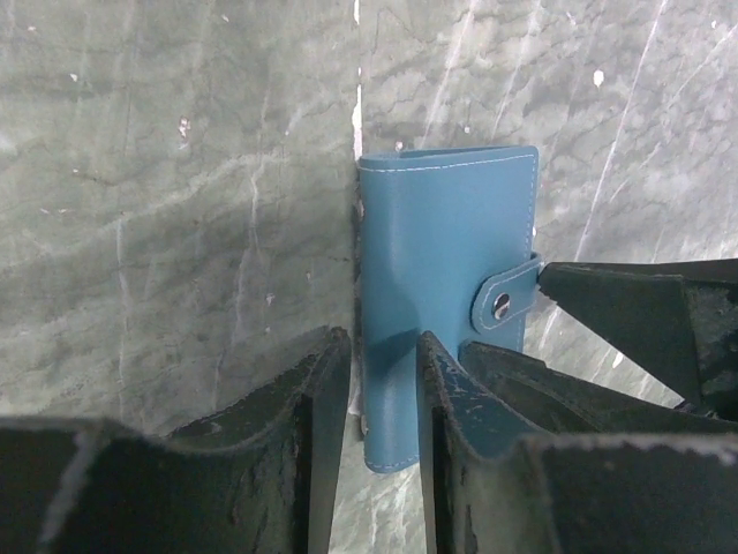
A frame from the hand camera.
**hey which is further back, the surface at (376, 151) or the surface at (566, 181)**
the surface at (566, 181)

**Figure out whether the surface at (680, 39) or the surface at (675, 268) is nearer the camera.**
the surface at (675, 268)

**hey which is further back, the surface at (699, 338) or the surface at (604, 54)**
the surface at (604, 54)

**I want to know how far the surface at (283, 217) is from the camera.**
approximately 14.0cm

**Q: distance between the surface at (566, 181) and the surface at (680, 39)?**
approximately 9.8cm

